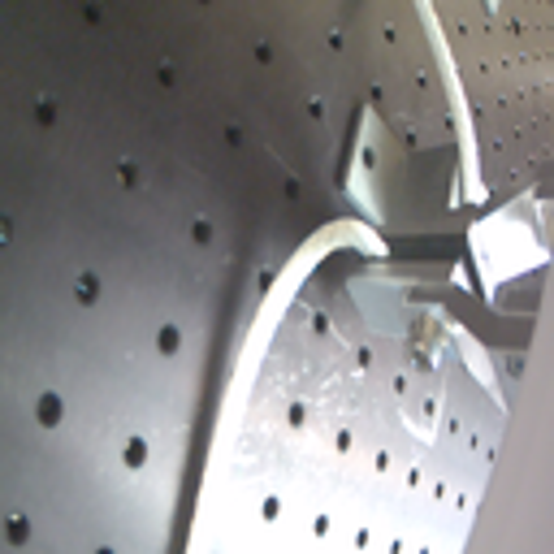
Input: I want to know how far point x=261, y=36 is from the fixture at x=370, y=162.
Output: 5.5 centimeters
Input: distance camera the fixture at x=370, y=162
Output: 16.7 centimeters
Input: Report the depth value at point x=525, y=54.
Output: 27.5 centimeters
